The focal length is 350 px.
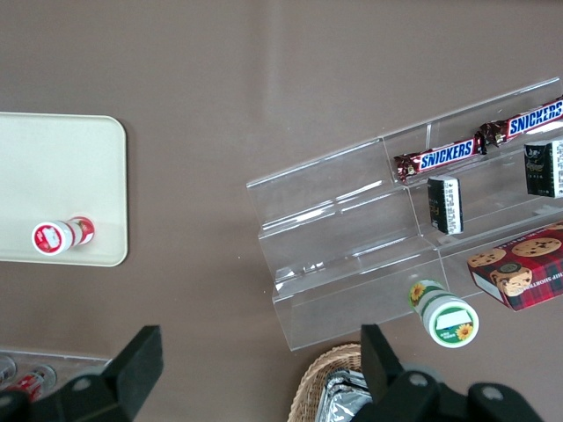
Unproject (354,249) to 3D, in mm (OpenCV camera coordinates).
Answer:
(114, 70, 595)

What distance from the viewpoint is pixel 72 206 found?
2.024 feet

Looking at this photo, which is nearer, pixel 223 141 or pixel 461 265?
pixel 461 265

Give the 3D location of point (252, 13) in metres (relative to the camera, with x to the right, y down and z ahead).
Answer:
(-0.055, -0.305, 0.549)

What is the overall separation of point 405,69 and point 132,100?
1.460 ft

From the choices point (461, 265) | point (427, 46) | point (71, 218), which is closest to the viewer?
point (461, 265)

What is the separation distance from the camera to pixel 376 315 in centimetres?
51.1

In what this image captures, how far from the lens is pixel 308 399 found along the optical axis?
62.0cm

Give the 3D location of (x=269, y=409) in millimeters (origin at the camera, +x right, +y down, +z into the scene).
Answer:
(-32, 372, 649)

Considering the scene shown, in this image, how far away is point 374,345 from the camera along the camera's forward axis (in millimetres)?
122

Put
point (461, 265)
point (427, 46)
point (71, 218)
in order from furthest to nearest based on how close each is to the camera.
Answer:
point (71, 218) → point (427, 46) → point (461, 265)

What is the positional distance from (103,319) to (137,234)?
0.18 meters

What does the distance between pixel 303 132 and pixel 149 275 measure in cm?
36.9

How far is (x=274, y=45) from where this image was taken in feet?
1.82

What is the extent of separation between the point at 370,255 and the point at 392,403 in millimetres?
509

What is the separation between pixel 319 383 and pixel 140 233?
417 mm

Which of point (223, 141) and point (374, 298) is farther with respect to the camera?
point (223, 141)

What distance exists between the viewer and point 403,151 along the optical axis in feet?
1.86

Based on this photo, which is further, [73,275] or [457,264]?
[73,275]

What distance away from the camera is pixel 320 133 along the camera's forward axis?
0.57 metres

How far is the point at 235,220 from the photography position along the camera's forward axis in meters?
0.60

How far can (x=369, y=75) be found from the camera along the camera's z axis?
0.56 meters

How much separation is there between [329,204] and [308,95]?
181mm
